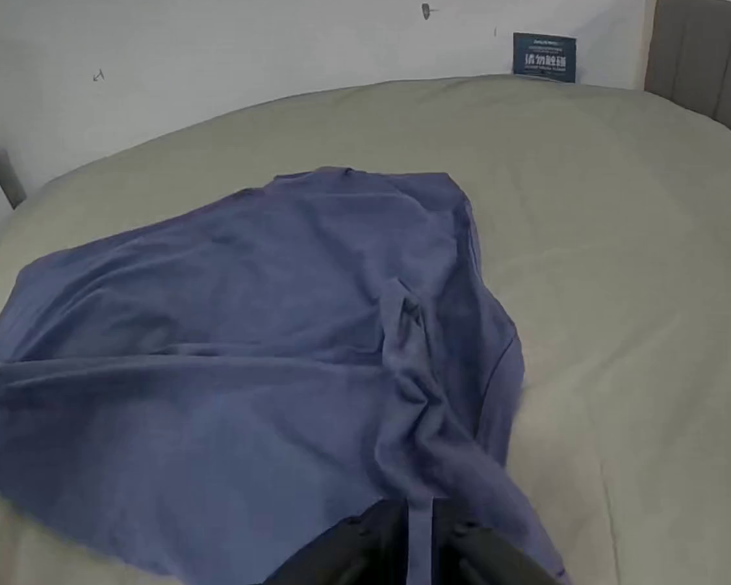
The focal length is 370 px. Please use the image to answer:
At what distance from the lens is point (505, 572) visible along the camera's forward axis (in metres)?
0.056

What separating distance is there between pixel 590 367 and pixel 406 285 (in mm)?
121

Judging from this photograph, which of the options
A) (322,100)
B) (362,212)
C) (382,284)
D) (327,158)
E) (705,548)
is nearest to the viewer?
(705,548)

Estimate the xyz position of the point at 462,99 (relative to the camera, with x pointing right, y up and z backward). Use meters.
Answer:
(0.162, 0.351, -0.596)

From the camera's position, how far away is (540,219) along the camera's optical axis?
0.286 m

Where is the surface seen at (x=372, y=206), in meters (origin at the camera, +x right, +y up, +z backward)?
(0.005, 0.067, -0.282)

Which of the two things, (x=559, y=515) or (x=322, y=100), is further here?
(x=322, y=100)

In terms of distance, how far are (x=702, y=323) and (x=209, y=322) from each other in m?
0.344

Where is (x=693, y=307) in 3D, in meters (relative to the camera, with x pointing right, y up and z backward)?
(0.233, -0.003, -0.193)

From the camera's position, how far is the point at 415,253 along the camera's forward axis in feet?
0.797

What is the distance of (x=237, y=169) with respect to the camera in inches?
19.25

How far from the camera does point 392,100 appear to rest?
0.647 meters

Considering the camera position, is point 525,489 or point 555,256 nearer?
point 525,489

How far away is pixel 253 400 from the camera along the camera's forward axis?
18.9 centimetres

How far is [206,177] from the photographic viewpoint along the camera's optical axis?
49.4 cm

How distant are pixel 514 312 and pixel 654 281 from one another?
0.393ft

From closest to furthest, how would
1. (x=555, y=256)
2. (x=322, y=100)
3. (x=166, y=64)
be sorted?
(x=555, y=256)
(x=322, y=100)
(x=166, y=64)

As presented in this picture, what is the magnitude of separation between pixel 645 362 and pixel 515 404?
0.302 feet

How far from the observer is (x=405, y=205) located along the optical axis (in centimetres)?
27.8

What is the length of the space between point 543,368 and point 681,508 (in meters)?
0.111

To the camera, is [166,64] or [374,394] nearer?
[374,394]

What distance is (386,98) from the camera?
0.667m

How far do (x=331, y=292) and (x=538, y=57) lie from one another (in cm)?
95.3
